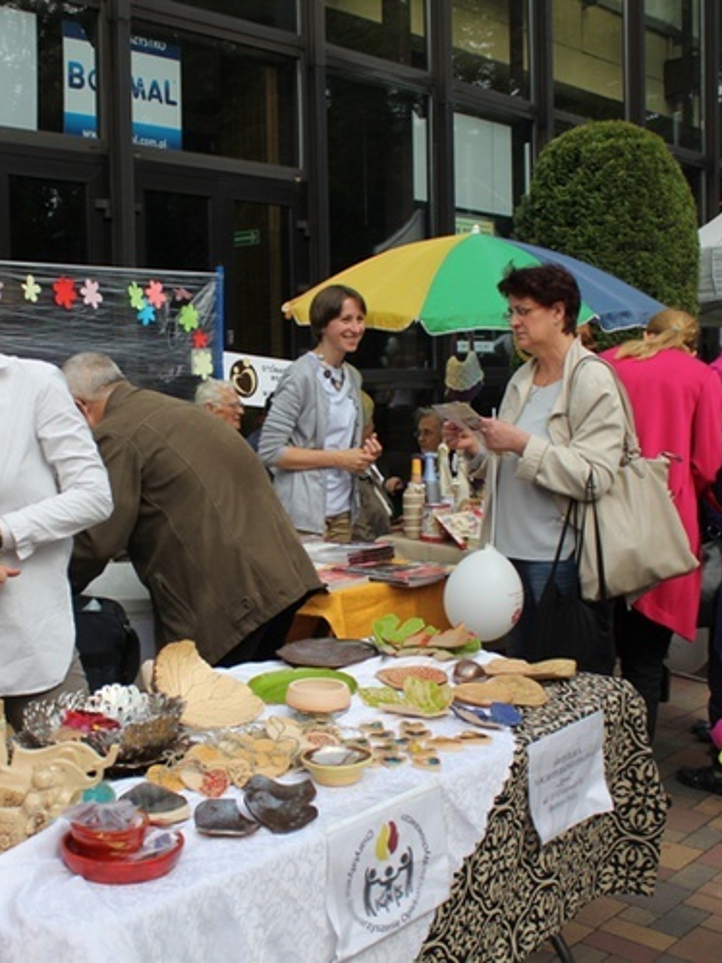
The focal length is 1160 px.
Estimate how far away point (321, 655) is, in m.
3.104
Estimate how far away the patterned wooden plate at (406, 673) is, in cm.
288.1
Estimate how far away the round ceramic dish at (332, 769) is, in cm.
224.9
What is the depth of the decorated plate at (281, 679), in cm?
284.2
